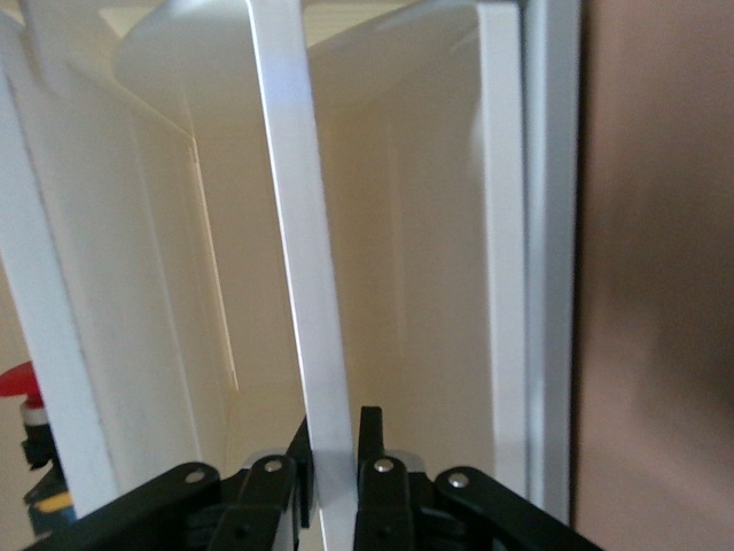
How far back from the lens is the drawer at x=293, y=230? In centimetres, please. 11.0
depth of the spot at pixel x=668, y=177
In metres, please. 0.110
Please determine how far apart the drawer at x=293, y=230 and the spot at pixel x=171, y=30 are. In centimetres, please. 6.8
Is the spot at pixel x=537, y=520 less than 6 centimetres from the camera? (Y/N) N
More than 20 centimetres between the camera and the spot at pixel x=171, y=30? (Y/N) N
